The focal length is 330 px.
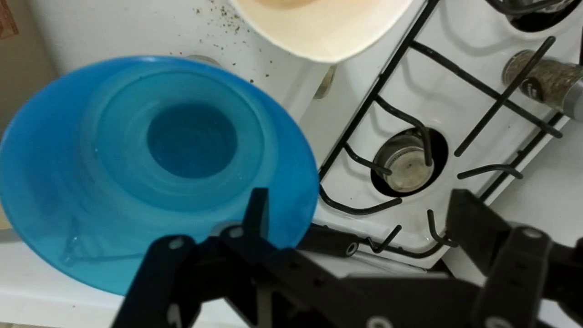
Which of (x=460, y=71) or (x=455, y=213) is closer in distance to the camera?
(x=455, y=213)

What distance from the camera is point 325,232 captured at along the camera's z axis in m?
0.39

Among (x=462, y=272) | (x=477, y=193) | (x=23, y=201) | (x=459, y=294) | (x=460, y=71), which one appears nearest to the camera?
(x=459, y=294)

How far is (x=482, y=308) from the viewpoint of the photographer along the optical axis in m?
0.07

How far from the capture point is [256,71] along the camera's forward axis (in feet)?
0.81

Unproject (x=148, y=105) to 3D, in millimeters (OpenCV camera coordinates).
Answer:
(-69, -29, 159)

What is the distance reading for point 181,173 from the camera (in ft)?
0.59

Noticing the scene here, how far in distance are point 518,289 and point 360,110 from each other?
10.43 inches

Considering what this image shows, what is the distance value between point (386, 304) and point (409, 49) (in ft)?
0.95

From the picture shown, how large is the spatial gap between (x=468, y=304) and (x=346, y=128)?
268mm

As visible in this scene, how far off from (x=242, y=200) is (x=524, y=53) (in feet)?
1.11

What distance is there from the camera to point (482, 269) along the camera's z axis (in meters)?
0.13

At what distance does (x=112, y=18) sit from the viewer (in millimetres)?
212

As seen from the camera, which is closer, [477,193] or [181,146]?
[181,146]

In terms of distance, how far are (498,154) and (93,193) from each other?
436 mm

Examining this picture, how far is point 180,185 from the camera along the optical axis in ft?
0.59

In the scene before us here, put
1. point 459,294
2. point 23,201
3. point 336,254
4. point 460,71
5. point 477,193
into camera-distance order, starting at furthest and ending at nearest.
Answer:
point 477,193, point 336,254, point 460,71, point 23,201, point 459,294

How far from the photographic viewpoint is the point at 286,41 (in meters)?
0.14

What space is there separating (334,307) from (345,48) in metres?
0.11

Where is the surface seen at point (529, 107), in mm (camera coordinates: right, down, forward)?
(249, -61, 354)

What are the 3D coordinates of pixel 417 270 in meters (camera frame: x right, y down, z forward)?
(0.176, 0.150, 0.476)

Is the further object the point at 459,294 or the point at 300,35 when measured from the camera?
the point at 300,35

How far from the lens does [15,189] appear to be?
0.445ft
